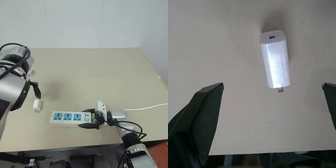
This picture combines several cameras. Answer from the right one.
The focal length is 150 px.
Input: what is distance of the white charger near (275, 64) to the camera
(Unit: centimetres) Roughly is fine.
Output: Looking through the camera, the white charger near (275, 64) is about 13 centimetres away.
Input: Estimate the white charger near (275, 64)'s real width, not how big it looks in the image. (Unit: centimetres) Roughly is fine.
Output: Side to side, the width of the white charger near (275, 64) is about 2 centimetres.
